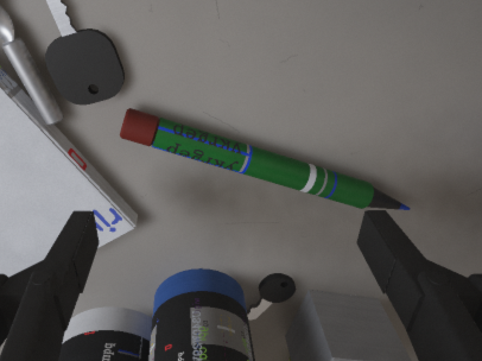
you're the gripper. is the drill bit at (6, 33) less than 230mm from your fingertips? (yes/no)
Yes.
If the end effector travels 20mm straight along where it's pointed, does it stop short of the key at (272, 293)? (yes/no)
Yes.
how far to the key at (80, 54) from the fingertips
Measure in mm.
83mm.
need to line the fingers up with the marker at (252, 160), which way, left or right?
Right.
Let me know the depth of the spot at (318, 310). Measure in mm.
200mm.
